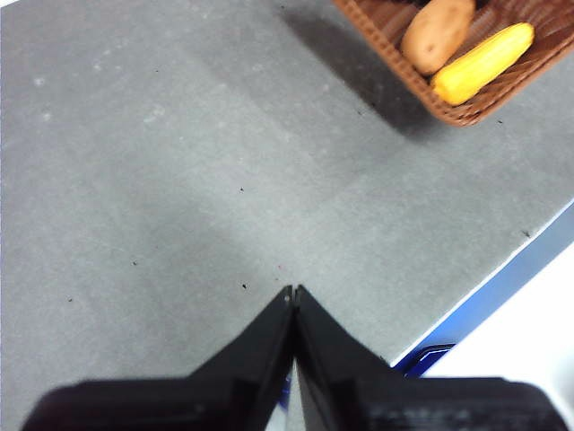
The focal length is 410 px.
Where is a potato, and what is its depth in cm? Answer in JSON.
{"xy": [437, 31], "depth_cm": 45.4}
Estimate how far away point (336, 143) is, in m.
0.512
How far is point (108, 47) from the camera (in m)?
0.605
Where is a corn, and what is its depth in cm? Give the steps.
Pixel: (459, 80)
Opposite edges: (438, 94), (534, 32)
Size in the image = √((534 − 438)² + (94 − 32)²) = 114 px
Actual size ≈ 12.9 cm
Distance from the camera = focal length × actual size / size in the image = 410 × 12.9 / 114 = 46.4 cm
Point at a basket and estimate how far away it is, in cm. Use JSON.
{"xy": [383, 20], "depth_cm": 55.9}
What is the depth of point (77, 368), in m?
0.395
